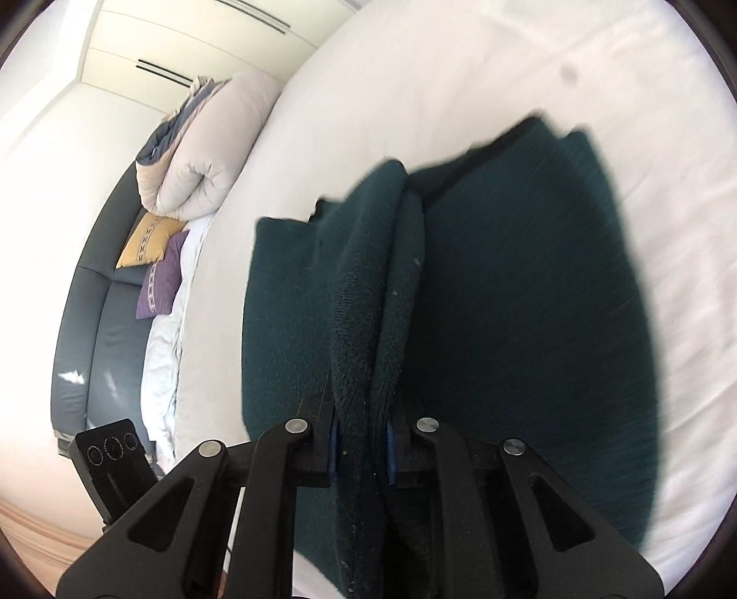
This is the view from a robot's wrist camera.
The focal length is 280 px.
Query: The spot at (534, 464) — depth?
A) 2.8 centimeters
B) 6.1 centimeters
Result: B)
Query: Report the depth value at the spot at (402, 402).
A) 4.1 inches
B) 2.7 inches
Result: A)
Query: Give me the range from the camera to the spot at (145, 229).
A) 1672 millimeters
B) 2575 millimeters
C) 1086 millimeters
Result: C)
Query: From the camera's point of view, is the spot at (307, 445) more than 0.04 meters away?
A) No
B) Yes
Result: B)
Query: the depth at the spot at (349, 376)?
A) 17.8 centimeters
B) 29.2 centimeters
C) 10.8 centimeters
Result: C)
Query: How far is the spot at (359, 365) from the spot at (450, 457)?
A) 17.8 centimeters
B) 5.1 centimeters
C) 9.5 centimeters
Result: B)
